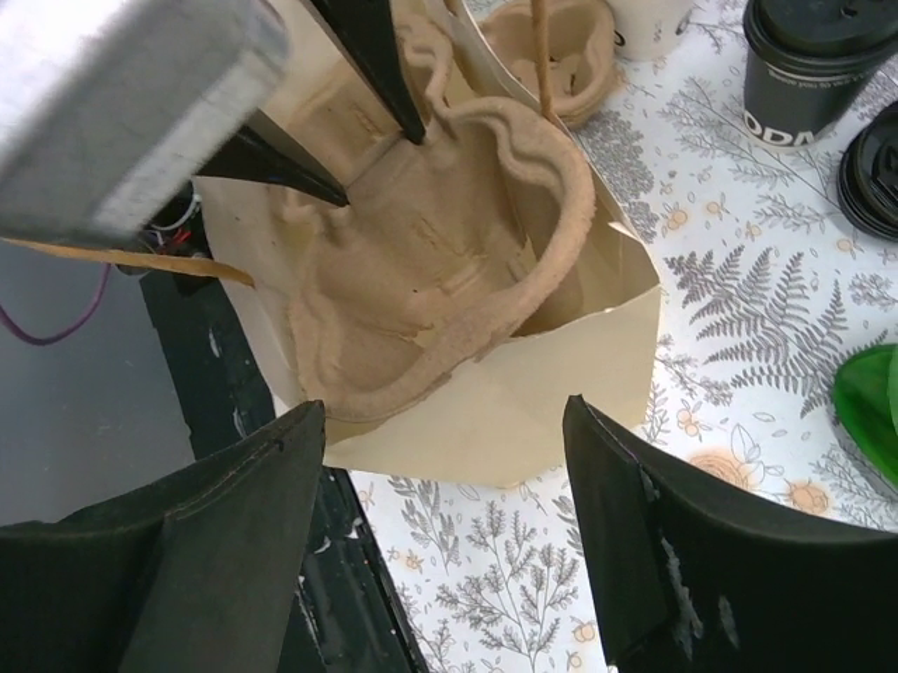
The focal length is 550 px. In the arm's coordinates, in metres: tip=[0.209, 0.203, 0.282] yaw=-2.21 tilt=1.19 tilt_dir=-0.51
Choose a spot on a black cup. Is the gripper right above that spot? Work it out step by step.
Black cup: pixel (818, 49)
Where the gripper would land: (444, 413)
Gap right in the image ≈ 0.165 m
Gap up in the image ≈ 0.217 m
Image right, in the arm's axes = (cos(yaw), sin(yaw)) = (cos(-2.21), sin(-2.21)) = (-0.597, -0.803)
Image up, in the arm's axes = (-sin(yaw), cos(yaw)) = (0.803, -0.597)
Move = gap right × image right + gap up × image up = 0.165 × (-0.597, -0.803) + 0.217 × (0.803, -0.597) = (0.076, -0.262) m
Goal = tip + move = (0.209, 0.203) + (0.076, -0.262) = (0.285, -0.059) m
Distance to move = √(0.076² + (-0.262)²) = 0.273 m
Lined up (within 0.02 m)? 0.273 ≥ 0.02, so no
